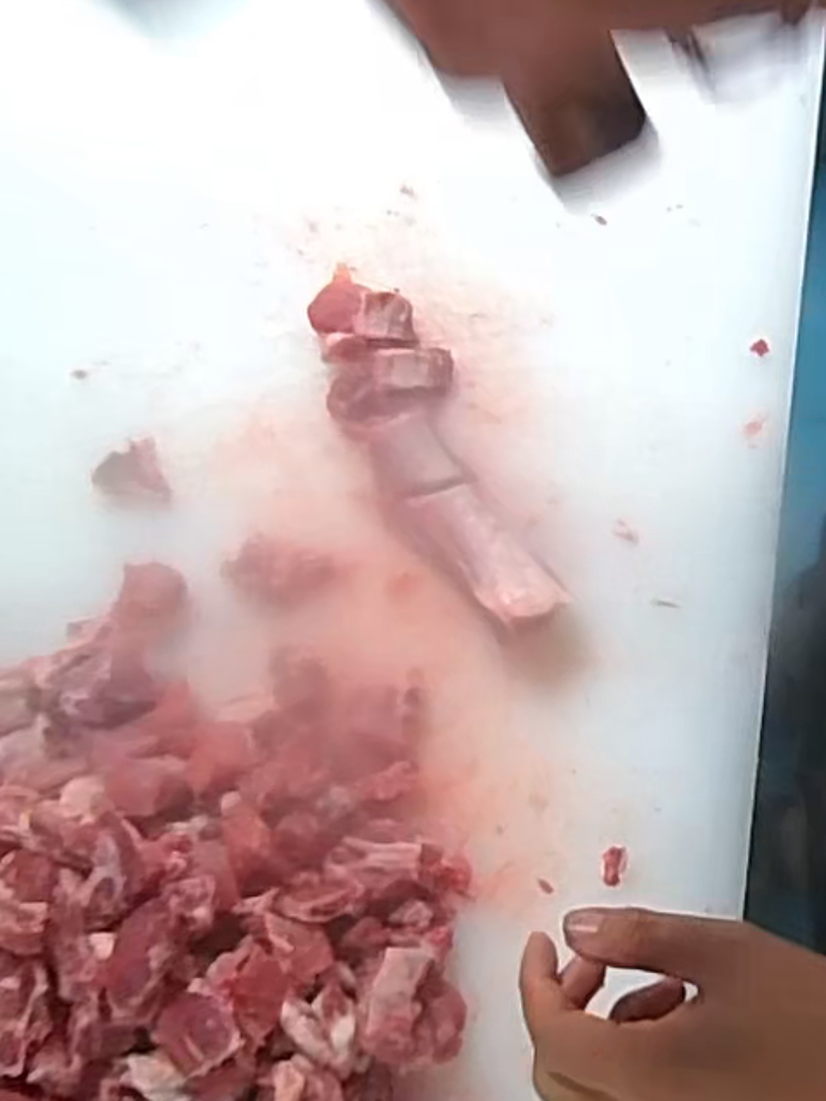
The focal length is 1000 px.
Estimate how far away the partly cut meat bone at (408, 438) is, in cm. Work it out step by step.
Edges: (339, 266), (519, 627)
True size ≈ 22.1 cm
Apparent size = √((519 - 339)² + (627 - 266)²) = 403 px
Depth = focal length × true size / apparent size = 1000 × 22.1 / 403 = 54.8 cm
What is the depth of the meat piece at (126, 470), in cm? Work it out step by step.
Edges: (91, 479), (167, 479)
True size ≈ 4.2 cm
Apparent size = 167 - 91 = 76 px
Depth = focal length × true size / apparent size = 1000 × 4.2 / 76 = 55.3 cm
